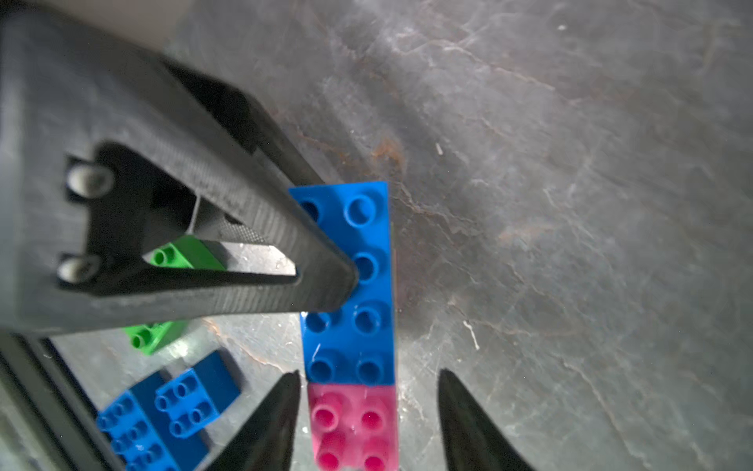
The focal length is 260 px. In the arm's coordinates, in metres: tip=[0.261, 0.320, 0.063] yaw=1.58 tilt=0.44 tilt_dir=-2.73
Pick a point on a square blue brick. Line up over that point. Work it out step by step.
Square blue brick: pixel (349, 337)
Spot straight below the gripper: (371, 385)
Error right in the image ≈ -0.006 m
Error up in the image ≈ 0.020 m
Image right, in the arm's axes = (cos(yaw), sin(yaw)) = (cos(1.58), sin(1.58)) = (-0.009, 1.000)
Image up, in the arm's axes = (-sin(yaw), cos(yaw)) = (-1.000, -0.009)
Move = error right * image right + error up * image up = -0.006 * (-0.009, 1.000) + 0.020 * (-1.000, -0.009) = (-0.020, -0.006) m
Target = tip + move = (0.261, 0.320) + (-0.020, -0.006) = (0.241, 0.314) m
Distance to move = sqrt((-0.020)^2 + (-0.006)^2) = 0.021 m
Lined up to begin with (within 0.02 m)? 0.021 >= 0.02, so no
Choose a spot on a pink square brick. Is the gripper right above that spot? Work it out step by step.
Pink square brick: pixel (351, 411)
Spot straight below the gripper: (371, 385)
Error right in the image ≈ -0.006 m
Error up in the image ≈ -0.004 m
Image right, in the arm's axes = (cos(yaw), sin(yaw)) = (cos(1.58), sin(1.58)) = (-0.009, 1.000)
Image up, in the arm's axes = (-sin(yaw), cos(yaw)) = (-1.000, -0.009)
Move = error right * image right + error up * image up = -0.006 * (-0.009, 1.000) + (-0.004) * (-1.000, -0.009) = (0.004, -0.006) m
Target = tip + move = (0.261, 0.320) + (0.004, -0.006) = (0.265, 0.314) m
Distance to move = sqrt(0.004^2 + (-0.006)^2) = 0.007 m
Lined up (within 0.02 m)? 0.007 < 0.02, so yes
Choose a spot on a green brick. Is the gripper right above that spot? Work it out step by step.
Green brick: pixel (181, 254)
Spot straight below the gripper: (371, 385)
Error right in the image ≈ -0.115 m
Error up in the image ≈ 0.037 m
Image right, in the arm's axes = (cos(yaw), sin(yaw)) = (cos(1.58), sin(1.58)) = (-0.009, 1.000)
Image up, in the arm's axes = (-sin(yaw), cos(yaw)) = (-1.000, -0.009)
Move = error right * image right + error up * image up = -0.115 * (-0.009, 1.000) + 0.037 * (-1.000, -0.009) = (-0.036, -0.115) m
Target = tip + move = (0.261, 0.320) + (-0.036, -0.115) = (0.225, 0.205) m
Distance to move = sqrt((-0.036)^2 + (-0.115)^2) = 0.121 m
Lined up (within 0.02 m)? 0.121 >= 0.02, so no
